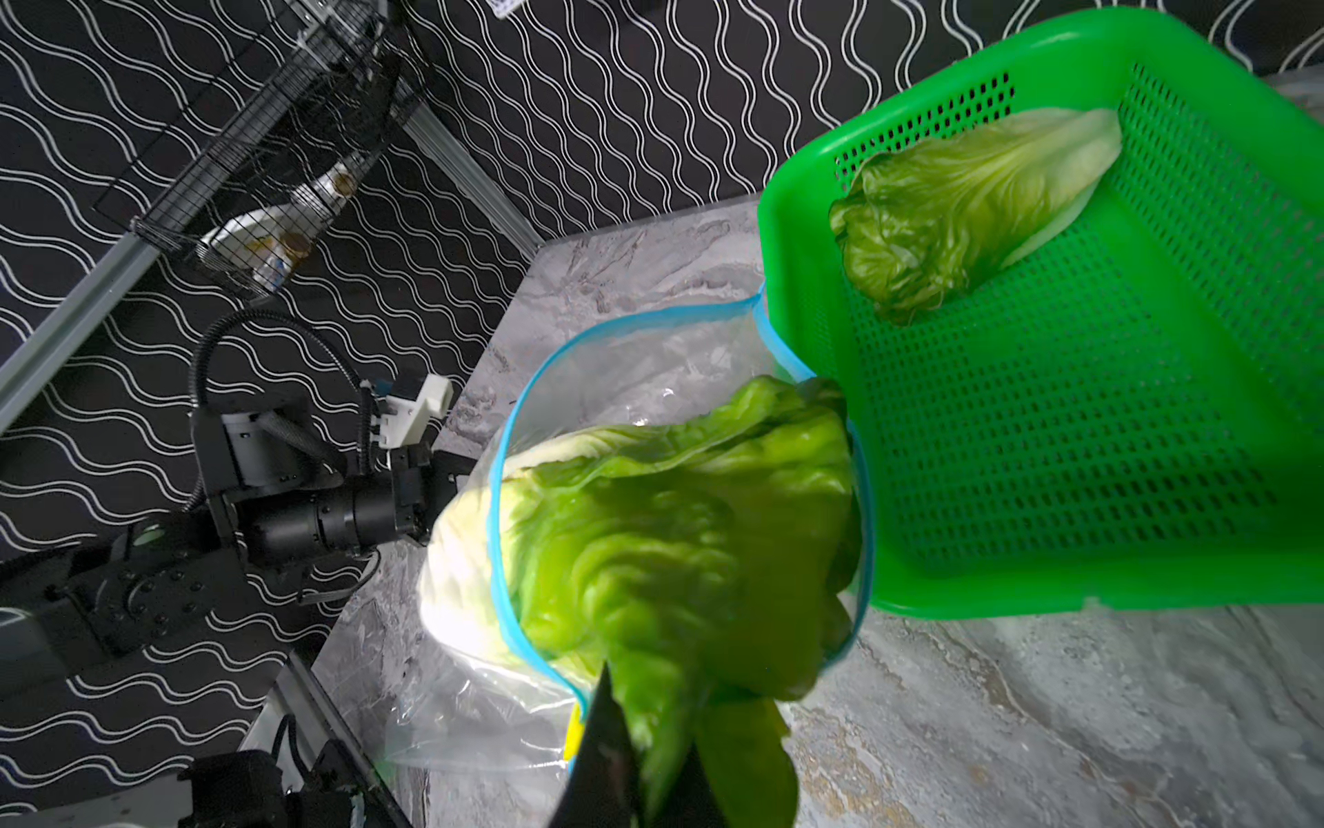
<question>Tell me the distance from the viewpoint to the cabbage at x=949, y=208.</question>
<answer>31.7 cm</answer>
